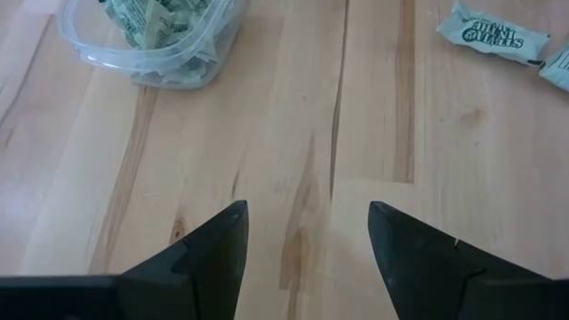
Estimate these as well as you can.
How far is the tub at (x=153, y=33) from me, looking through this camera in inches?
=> roughly 7 inches
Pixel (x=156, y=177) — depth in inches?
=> roughly 7 inches
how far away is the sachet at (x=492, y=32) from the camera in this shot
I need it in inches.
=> roughly 7 inches
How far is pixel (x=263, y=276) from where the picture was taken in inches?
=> roughly 6 inches
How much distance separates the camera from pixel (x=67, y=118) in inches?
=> roughly 8 inches
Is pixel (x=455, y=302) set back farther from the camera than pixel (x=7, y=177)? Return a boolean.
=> false
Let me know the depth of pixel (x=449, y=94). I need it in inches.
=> roughly 7 inches
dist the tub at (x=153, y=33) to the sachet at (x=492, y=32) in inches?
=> roughly 8 inches
